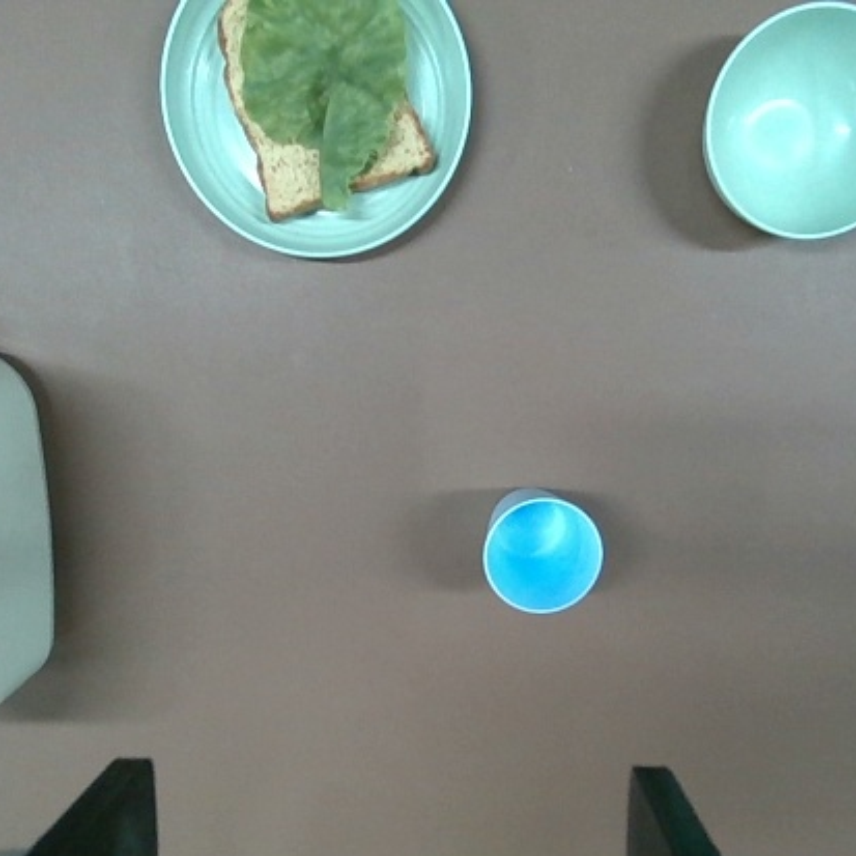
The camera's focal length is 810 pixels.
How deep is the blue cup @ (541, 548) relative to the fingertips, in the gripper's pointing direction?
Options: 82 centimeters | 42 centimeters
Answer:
42 centimeters
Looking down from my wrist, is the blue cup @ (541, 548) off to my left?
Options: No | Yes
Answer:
No
